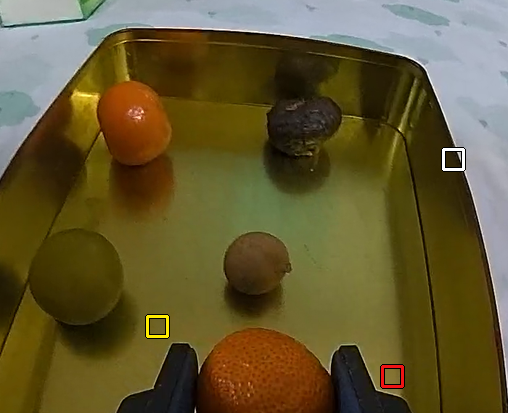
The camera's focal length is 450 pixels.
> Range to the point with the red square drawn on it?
It's 15.9cm away.
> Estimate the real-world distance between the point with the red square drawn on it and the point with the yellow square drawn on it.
My estimate is 9.5cm.
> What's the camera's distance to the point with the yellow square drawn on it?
The depth is 16.8cm.
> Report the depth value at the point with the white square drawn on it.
Approximately 17.3cm.
